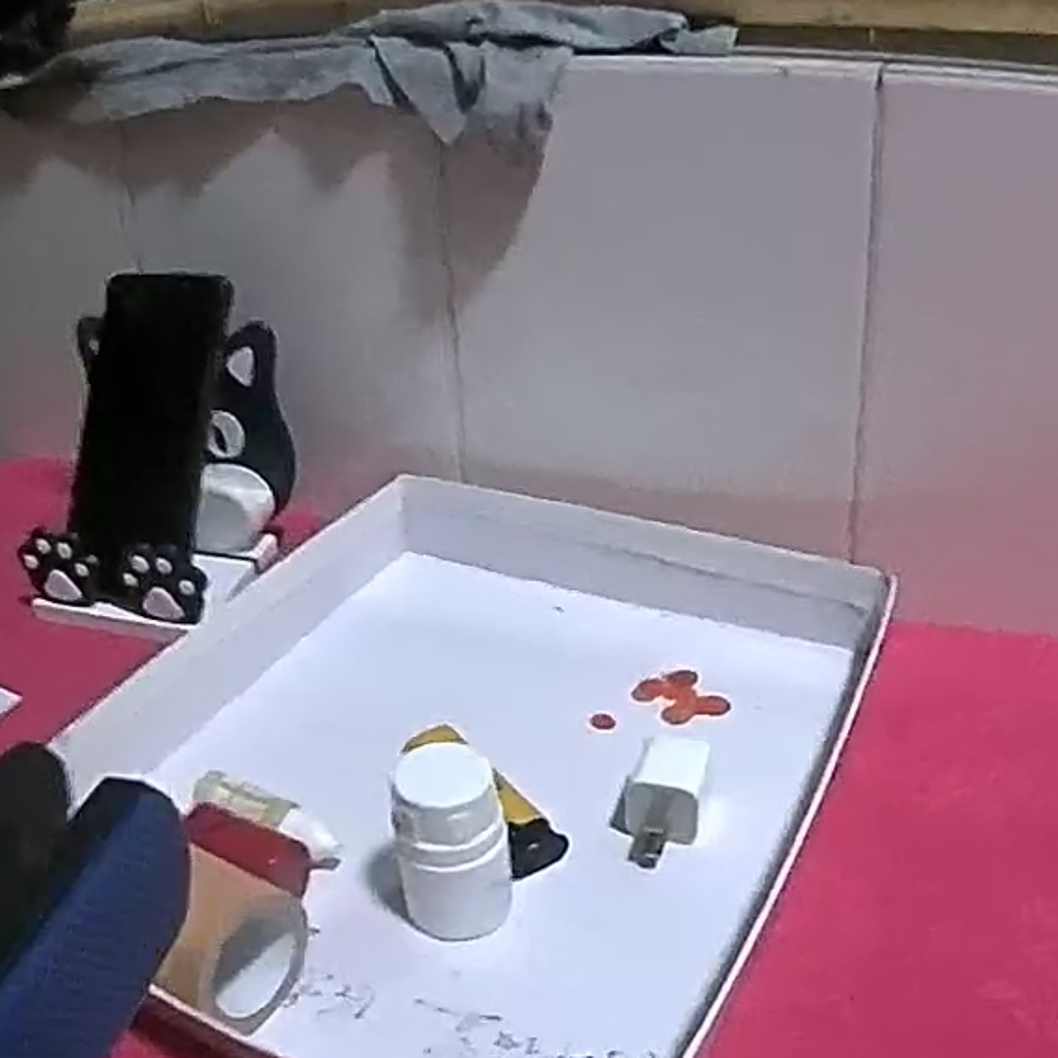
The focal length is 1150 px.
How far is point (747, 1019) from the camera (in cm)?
32.1
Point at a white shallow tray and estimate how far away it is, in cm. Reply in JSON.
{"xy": [492, 628], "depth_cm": 51.7}
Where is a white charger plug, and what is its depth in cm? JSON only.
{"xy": [667, 793], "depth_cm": 38.2}
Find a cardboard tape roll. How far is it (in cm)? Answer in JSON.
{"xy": [242, 940], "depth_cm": 31.1}
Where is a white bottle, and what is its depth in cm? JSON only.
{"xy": [451, 839], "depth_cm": 32.9}
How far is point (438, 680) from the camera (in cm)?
47.8
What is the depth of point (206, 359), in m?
0.516
